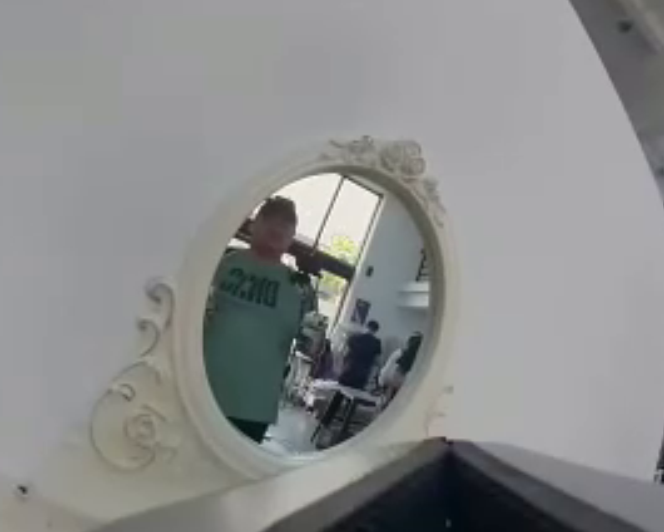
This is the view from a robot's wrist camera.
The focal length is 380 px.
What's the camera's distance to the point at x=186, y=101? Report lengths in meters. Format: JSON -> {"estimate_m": 0.61}
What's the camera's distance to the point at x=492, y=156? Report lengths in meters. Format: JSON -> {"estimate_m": 0.84}
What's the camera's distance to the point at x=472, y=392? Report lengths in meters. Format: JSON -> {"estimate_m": 0.80}
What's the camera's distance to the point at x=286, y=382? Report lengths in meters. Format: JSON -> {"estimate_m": 0.70}
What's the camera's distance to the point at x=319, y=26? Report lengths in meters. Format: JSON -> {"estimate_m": 0.69}
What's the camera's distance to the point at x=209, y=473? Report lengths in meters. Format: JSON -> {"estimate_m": 0.61}
